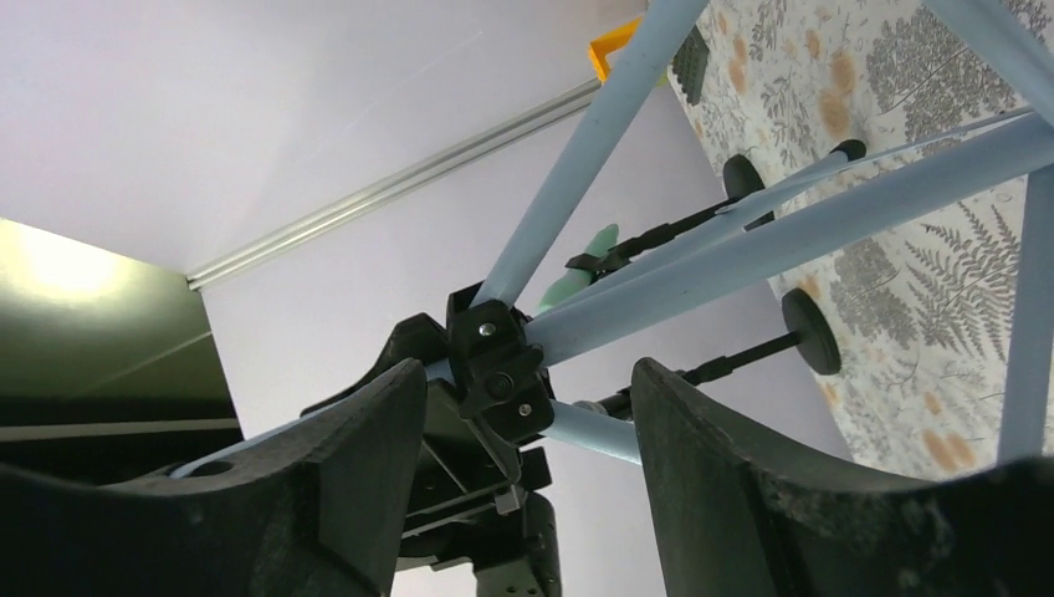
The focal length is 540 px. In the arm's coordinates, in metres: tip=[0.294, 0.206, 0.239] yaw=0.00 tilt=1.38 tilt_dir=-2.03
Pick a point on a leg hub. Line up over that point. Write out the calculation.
Leg hub: at (497, 361)
Spot straight below the gripper: right of the image
Gap right in the image ≈ 0.010 m, after correcting for the viewing angle (in raw pixels, the point is left of the landing spot)
Gap up in the image ≈ -0.036 m
Image right, in the arm's axes = (cos(yaw), sin(yaw)) = (cos(0.00), sin(0.00)) = (1.000, 0.000)
Image up, in the arm's axes = (-sin(yaw), cos(yaw)) = (0.000, 1.000)
Move = gap right × image right + gap up × image up = 0.010 × (1.000, 0.000) + (-0.036) × (0.000, 1.000) = (0.010, -0.036) m
New position = tip + move = (0.294, 0.206) + (0.010, -0.036) = (0.304, 0.170) m
Length of the move = √(0.010² + (-0.036)²) = 0.037 m
Lined up already (within 0.02 m)? 0.037 ≥ 0.02, so no
